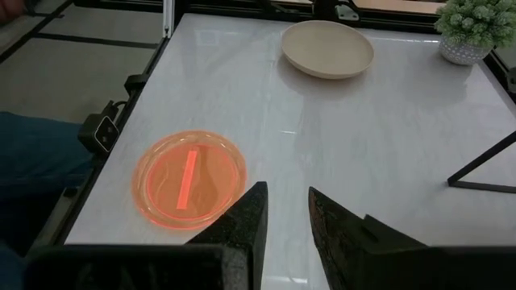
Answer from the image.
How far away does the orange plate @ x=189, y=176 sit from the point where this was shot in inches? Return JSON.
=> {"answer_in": 14.8}
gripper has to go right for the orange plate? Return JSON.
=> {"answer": false}
